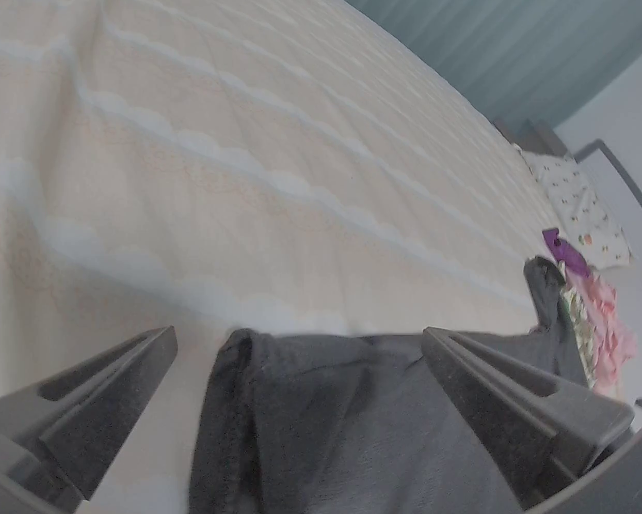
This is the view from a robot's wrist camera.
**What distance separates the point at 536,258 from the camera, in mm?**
Close to 380 mm.

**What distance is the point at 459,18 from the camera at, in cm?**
87.2 cm.

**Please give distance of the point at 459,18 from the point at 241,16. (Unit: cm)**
About 129.7 cm apart.

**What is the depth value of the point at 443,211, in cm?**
It's roughly 26.1 cm from the lens.

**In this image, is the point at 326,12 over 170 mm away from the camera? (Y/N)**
Y

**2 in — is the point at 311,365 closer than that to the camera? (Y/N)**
N

